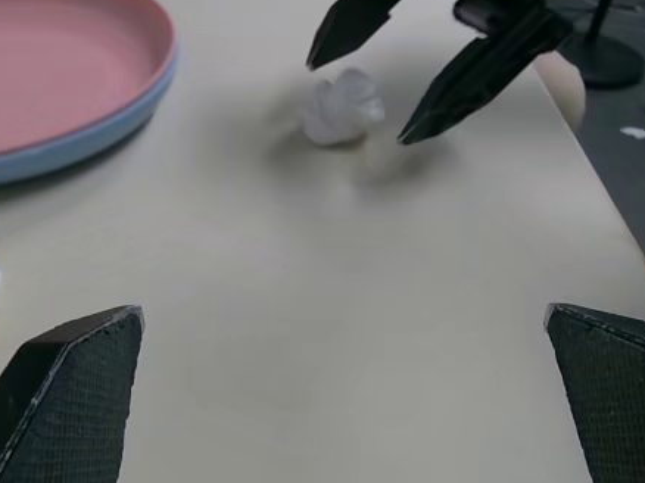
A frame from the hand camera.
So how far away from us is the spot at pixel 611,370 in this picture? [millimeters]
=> 83mm
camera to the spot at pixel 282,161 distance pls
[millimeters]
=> 287mm
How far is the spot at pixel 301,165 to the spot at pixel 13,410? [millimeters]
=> 233mm
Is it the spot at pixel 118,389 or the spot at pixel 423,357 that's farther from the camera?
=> The spot at pixel 423,357
